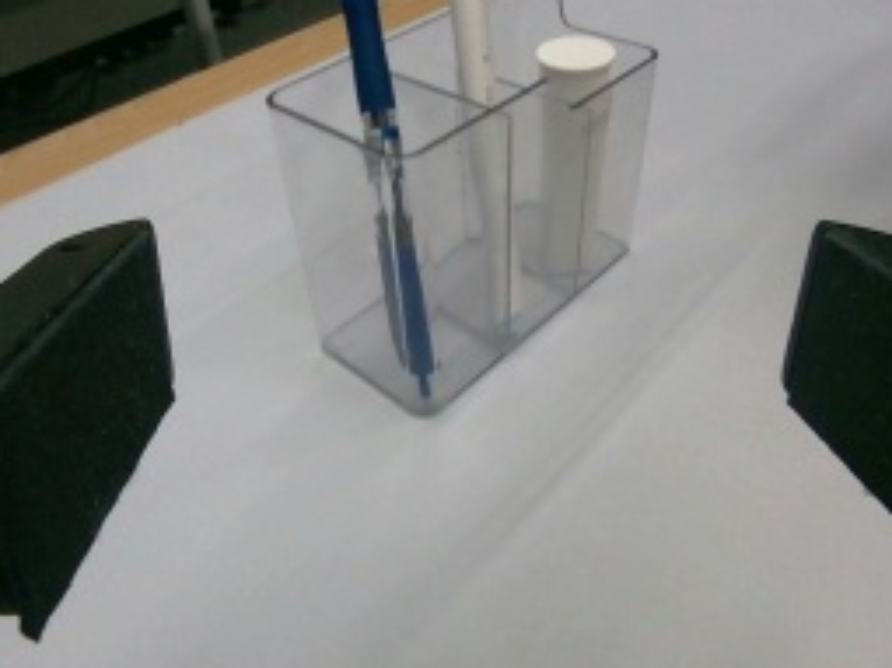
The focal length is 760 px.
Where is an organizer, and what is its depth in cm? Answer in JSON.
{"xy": [519, 183], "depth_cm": 23.5}
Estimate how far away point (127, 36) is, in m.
2.169
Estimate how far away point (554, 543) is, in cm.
22.0
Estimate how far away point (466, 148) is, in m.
0.208
